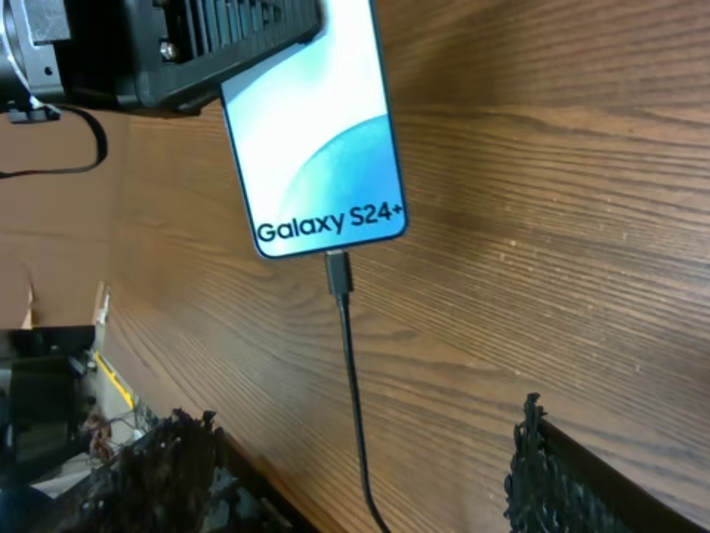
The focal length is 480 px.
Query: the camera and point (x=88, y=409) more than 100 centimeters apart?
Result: yes
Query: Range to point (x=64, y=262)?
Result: Roughly 76.1 centimeters.
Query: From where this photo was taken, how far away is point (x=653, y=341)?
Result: 24.2 centimeters or so.
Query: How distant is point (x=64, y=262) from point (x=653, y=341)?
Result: Around 80.3 centimeters.
